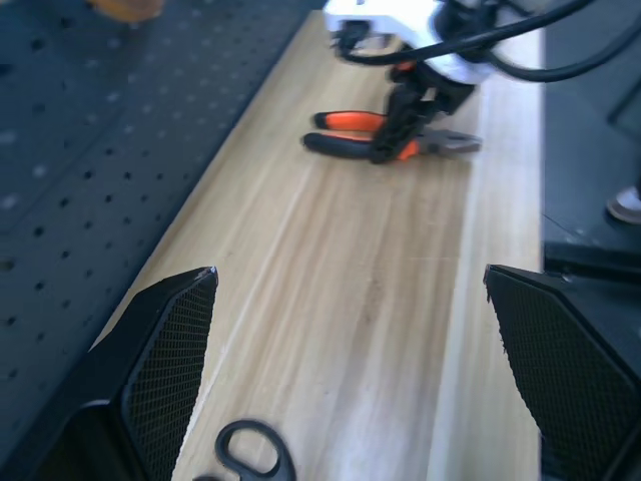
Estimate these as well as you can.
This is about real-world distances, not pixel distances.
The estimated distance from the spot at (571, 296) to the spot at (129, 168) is 27.9 cm.
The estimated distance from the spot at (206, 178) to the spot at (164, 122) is 6.8 cm.
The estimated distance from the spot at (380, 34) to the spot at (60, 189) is 22.3 cm.
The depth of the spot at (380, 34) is 26.3 cm.
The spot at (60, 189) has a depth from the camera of 22.8 cm.
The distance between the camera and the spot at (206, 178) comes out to 36.0 cm.
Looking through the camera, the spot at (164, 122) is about 30.5 cm away.
